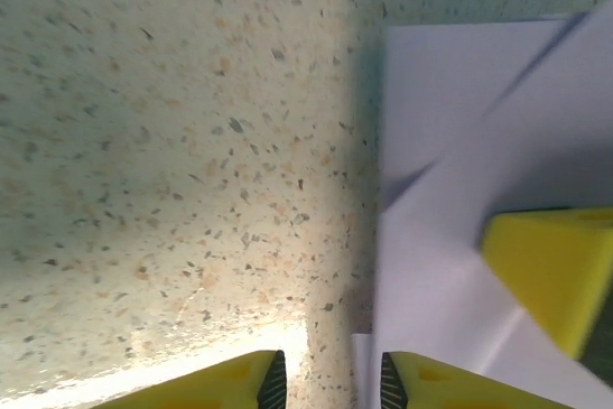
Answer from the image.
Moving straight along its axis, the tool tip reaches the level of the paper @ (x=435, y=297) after 6 cm.
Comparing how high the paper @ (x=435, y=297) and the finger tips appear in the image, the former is higher.
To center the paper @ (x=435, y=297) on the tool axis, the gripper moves 4 cm right and 2 cm down.
